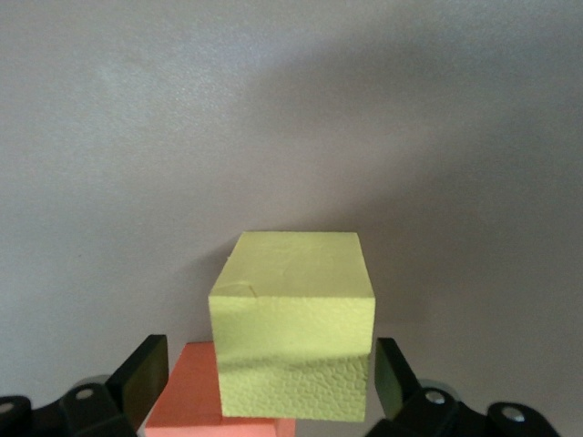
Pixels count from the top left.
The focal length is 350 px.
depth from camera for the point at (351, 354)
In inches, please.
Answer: 5.2 in
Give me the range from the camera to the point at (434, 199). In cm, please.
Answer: 17.4 cm
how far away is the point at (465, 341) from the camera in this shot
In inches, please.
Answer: 8.0 in
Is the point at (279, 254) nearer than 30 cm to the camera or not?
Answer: yep
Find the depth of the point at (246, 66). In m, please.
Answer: 0.157 m
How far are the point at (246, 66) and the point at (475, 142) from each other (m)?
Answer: 0.111 m
